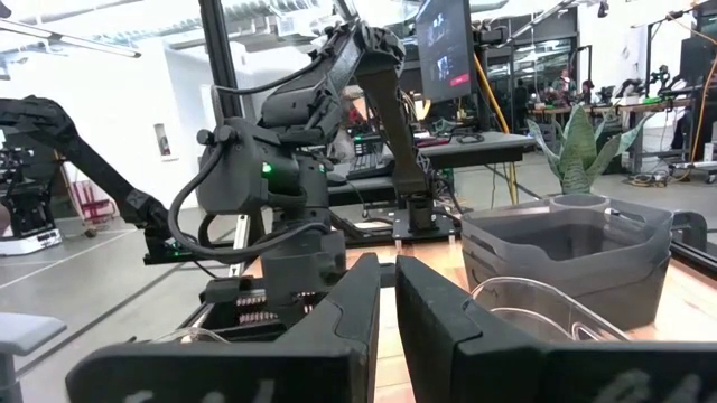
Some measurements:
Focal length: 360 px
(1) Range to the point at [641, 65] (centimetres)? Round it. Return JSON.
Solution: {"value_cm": 389}
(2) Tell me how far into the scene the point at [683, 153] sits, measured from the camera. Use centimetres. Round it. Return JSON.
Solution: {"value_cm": 358}
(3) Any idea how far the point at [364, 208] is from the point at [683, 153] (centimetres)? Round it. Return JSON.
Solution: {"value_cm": 411}
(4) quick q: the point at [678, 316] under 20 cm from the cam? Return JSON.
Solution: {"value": false}
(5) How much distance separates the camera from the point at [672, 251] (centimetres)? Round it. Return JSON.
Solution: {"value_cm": 57}
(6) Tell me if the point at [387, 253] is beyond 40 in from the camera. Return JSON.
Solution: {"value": false}
